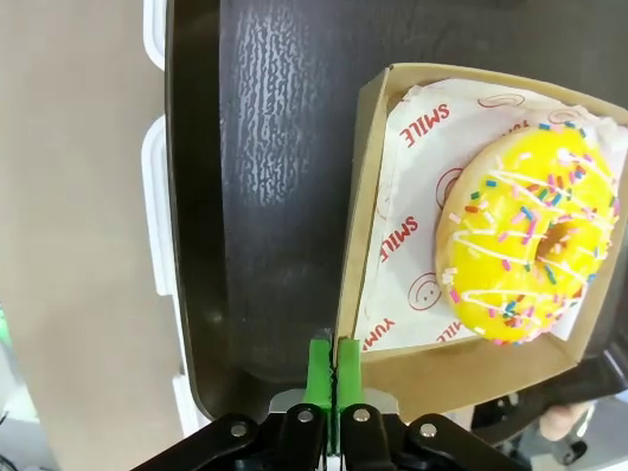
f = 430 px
range to the spot at pixel <17, 210> (cm): 40.9
the spot at pixel <29, 244> camera range (cm): 41.9
viewer distance to the spot at pixel <33, 42> (cm): 36.2
camera proximity the spot at pixel <100, 252> vs the spot at pixel <513, 200>: spot at pixel <513, 200>
the spot at pixel <47, 167> z distance from camera (cm): 39.8
